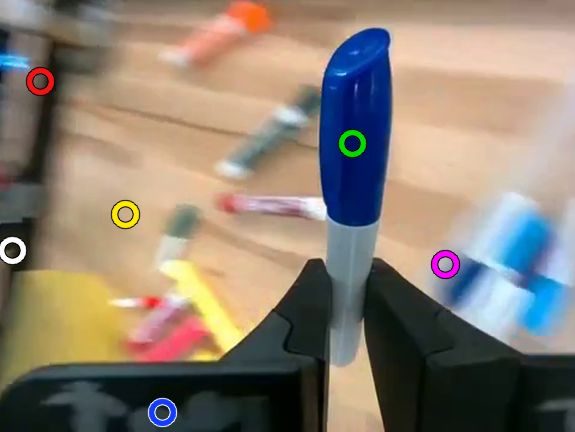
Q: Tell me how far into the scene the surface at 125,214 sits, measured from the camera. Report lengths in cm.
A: approx. 49.6 cm
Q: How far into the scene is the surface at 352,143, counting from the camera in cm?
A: approx. 7.3 cm
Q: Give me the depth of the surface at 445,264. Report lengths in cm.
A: approx. 27.1 cm
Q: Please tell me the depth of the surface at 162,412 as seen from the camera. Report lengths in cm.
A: approx. 3.6 cm
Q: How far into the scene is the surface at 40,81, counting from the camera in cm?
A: approx. 60.7 cm
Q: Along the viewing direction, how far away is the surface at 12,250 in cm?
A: approx. 60.8 cm
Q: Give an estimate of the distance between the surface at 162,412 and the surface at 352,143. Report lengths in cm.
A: approx. 5.4 cm
